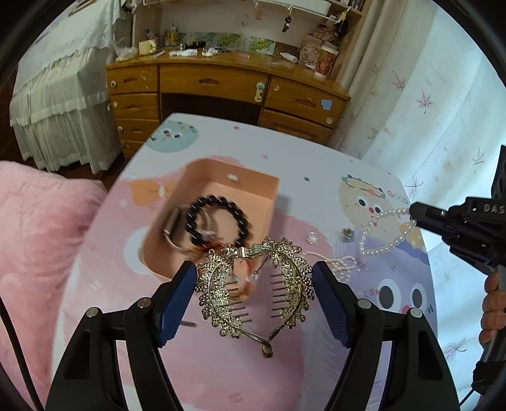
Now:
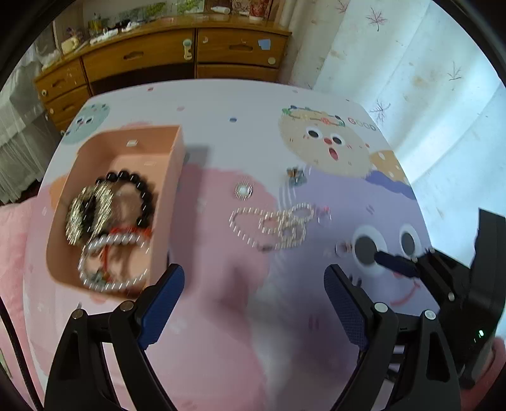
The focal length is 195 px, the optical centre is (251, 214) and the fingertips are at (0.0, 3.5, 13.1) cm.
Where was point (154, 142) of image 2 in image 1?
[252, 183]
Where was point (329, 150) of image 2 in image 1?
[371, 217]
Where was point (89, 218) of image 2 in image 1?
[192, 227]
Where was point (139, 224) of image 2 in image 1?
[238, 243]
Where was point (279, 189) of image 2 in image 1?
[335, 242]
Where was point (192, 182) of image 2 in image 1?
[276, 223]
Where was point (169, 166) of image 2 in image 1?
[270, 208]
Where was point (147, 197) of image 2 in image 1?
[243, 224]
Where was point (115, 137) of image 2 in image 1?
[219, 166]
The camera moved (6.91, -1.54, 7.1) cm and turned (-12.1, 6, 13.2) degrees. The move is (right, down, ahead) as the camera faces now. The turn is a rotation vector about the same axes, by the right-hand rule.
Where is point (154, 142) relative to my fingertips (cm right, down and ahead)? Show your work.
Match in image 1: (252, 183)
Lens distortion: too large to triangulate
Depth by eye ≈ 19.6 cm
Right of the camera ≈ -11.3 cm
Down from the camera ≈ -8.4 cm
Offset = (right, down, depth) − fingertips = (-11.3, -8.4, 19.6) − (0.0, 3.5, 13.1) = (-11.3, -11.9, 6.5) cm
Would the fingertips close on that exact spot? no
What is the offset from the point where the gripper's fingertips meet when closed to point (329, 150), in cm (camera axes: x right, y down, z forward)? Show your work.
Match in image 1: (371, 217)
Lens distortion: too large to triangulate
Depth by eye ≈ 27.4 cm
Right of the camera ≈ 12.1 cm
Down from the camera ≈ -10.0 cm
Offset = (right, down, depth) − fingertips = (12.1, -10.0, 27.4) − (0.0, 3.5, 13.1) = (12.1, -13.5, 14.3) cm
Would the fingertips close on that exact spot? no
